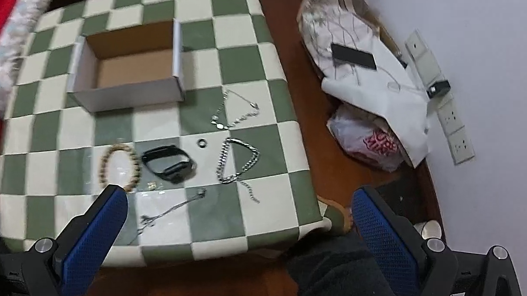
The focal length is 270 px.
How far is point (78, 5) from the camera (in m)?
0.542
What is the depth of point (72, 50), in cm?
47.9
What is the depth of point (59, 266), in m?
0.054
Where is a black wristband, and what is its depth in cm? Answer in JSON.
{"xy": [182, 169], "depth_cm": 35.3}
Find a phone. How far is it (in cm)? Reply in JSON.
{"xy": [341, 53], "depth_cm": 77.4}
